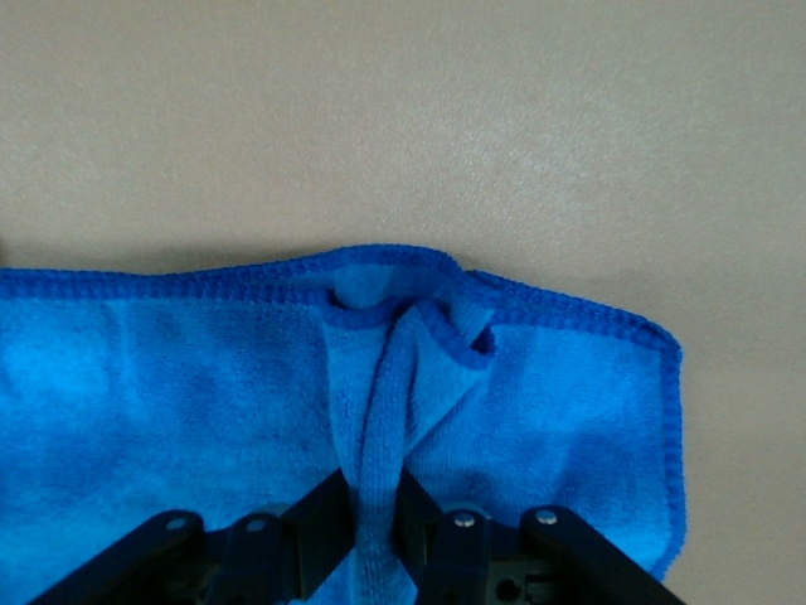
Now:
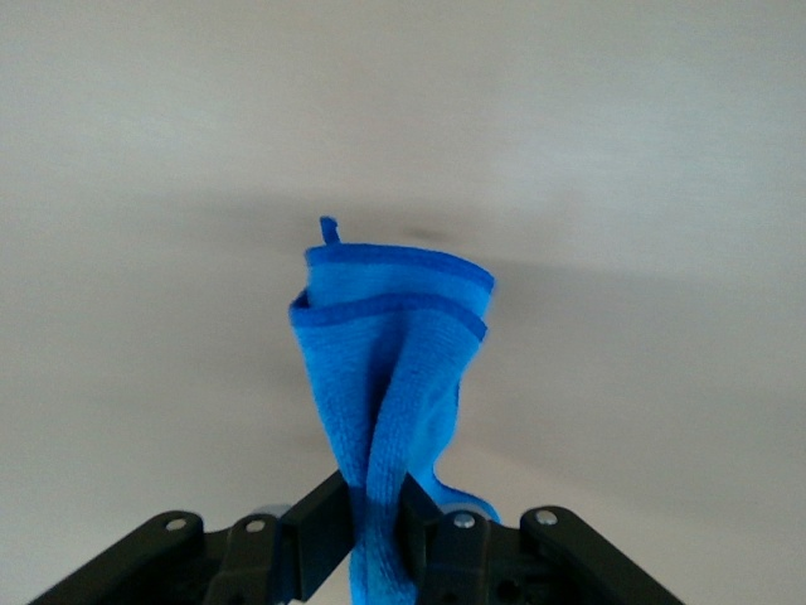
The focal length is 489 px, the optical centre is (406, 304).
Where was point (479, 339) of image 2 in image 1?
moved
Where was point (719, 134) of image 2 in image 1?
out of view
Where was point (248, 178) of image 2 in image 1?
out of view
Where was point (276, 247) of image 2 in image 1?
out of view
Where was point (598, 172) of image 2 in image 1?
out of view
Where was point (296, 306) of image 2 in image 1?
moved
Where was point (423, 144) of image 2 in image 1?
out of view
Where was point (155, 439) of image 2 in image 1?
out of view
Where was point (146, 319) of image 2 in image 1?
out of view
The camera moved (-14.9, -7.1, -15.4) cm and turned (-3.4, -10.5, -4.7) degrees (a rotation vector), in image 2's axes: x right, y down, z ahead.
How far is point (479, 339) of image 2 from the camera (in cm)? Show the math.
In image 1: it moved, so can't triangulate
Estimated depth: about 16.2 cm
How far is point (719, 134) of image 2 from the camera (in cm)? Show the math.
In image 1: out of view, so can't triangulate
Estimated depth: about 26.3 cm
